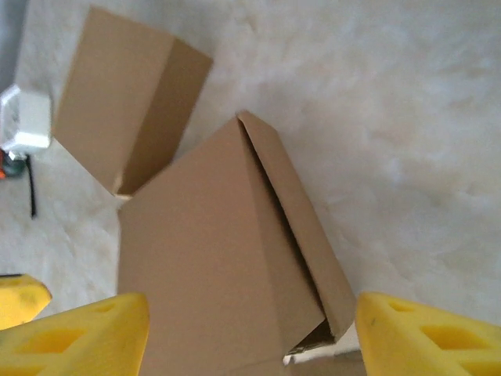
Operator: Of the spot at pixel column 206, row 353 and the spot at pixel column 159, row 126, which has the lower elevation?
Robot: The spot at pixel column 159, row 126
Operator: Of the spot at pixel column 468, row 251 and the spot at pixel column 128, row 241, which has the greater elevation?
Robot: The spot at pixel column 128, row 241
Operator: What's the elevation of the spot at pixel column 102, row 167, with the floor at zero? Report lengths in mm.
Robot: 52 millimeters
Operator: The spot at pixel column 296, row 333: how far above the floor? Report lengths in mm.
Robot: 86 millimeters
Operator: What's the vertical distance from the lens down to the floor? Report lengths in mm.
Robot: 220 millimeters
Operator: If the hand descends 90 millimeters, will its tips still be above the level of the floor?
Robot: Yes
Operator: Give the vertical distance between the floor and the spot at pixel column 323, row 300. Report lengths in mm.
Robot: 56 millimeters
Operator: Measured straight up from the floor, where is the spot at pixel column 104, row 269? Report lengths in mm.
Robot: 0 millimeters
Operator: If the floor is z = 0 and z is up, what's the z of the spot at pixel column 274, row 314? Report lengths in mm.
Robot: 90 millimeters
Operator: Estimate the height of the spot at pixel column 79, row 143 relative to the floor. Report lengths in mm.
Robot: 52 millimeters
